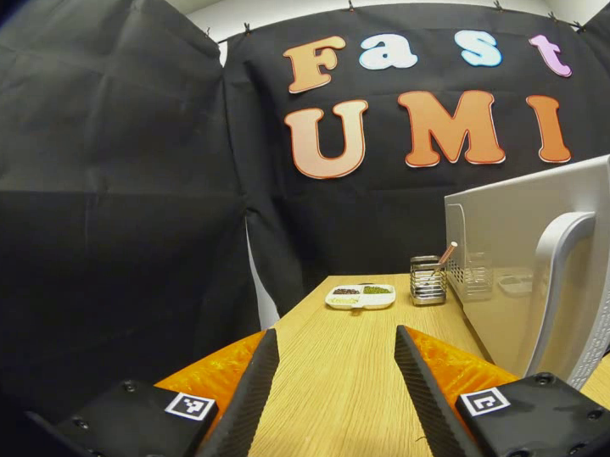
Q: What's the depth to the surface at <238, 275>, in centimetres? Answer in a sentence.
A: From the viewpoint of this photo, the surface at <238, 275> is 97.5 centimeters away.
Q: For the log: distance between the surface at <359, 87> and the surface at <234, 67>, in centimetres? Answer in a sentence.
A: In the real scene, the surface at <359, 87> and the surface at <234, 67> are separated by 63.0 centimeters, point to point.
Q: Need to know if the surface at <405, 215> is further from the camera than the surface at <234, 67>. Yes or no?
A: no
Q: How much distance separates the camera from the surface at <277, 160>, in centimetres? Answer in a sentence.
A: From where the picture was taken, the surface at <277, 160> is about 103.0 centimeters away.
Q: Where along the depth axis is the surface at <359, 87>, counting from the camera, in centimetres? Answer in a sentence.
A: The surface at <359, 87> lies at roughly 86.5 centimeters from the camera.
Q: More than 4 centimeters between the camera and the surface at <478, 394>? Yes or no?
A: yes
